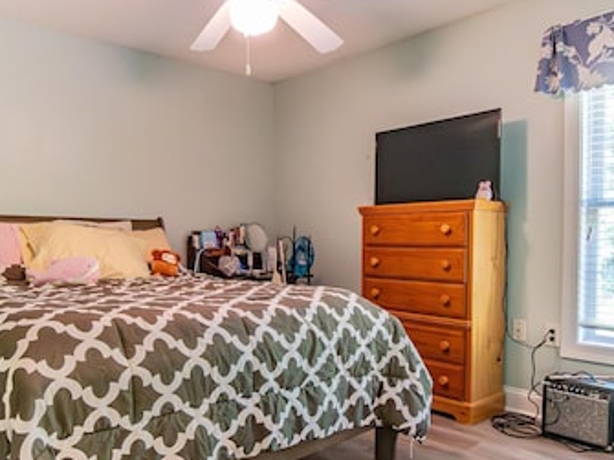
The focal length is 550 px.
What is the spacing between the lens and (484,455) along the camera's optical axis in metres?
2.63

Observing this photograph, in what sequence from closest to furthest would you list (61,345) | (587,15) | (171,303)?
(61,345)
(171,303)
(587,15)

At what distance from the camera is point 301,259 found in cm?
456

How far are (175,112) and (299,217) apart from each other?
1360 millimetres

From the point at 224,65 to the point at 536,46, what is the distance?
235 centimetres

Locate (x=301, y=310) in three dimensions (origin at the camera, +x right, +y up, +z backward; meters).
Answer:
(-0.03, -0.32, -2.15)

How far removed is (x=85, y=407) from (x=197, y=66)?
11.6 ft

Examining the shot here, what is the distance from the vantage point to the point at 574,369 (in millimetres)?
3119

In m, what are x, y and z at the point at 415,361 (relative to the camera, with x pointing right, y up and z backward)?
(0.47, -0.59, -2.44)

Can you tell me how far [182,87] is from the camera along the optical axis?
14.4ft

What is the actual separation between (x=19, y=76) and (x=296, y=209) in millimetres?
2364

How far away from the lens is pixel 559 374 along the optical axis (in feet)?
10.0

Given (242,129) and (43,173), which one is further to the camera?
(242,129)

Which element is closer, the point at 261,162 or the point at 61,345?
the point at 61,345

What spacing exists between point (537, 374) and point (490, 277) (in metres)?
0.64

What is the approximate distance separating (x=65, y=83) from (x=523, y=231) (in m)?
3.14

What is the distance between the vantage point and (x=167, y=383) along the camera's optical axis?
5.49ft

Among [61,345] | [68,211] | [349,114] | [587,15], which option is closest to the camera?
[61,345]

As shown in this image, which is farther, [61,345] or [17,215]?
[17,215]

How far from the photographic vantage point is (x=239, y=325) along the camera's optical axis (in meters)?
1.93

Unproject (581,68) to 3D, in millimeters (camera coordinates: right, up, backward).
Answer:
(1428, 834, -3030)

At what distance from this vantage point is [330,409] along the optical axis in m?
2.18

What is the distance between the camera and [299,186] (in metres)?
4.83
